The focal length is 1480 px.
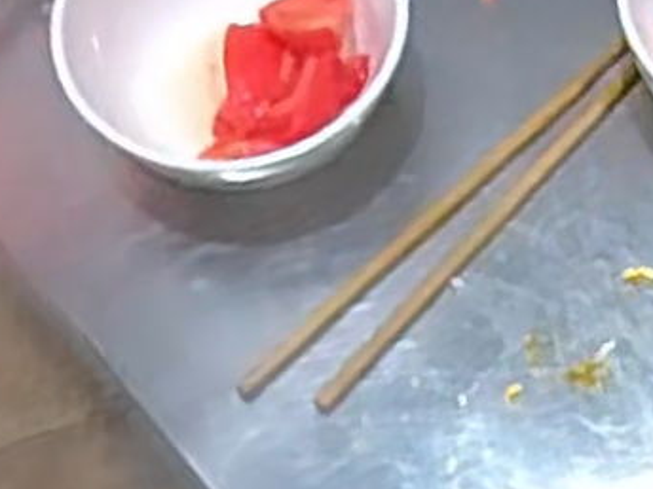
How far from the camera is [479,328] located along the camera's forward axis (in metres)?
0.594

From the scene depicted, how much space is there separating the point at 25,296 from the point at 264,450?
96.6cm

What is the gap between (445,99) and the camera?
2.248 ft

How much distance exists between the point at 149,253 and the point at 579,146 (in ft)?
0.611

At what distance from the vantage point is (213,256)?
2.047ft

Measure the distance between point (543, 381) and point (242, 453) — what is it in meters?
0.120

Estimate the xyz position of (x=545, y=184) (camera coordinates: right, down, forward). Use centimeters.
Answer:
(9.2, -2.5, 62.1)

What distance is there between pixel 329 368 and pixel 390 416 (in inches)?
1.21

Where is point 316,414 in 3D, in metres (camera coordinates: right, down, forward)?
(-0.004, 0.066, 0.588)

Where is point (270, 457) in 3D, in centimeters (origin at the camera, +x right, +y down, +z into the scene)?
(-2.1, 8.2, 58.3)

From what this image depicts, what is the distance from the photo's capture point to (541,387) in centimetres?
58.1

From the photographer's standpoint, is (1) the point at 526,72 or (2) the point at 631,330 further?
(1) the point at 526,72

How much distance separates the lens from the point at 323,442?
0.584 m

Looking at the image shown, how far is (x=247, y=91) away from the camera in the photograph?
61.2 cm

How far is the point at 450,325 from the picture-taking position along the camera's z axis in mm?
597

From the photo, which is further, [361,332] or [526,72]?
[526,72]

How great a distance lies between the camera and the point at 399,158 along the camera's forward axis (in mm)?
620

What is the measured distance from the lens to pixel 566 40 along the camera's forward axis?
2.237 feet

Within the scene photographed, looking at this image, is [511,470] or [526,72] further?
[526,72]

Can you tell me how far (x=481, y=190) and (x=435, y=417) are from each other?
0.323ft

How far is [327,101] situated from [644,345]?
0.533 feet
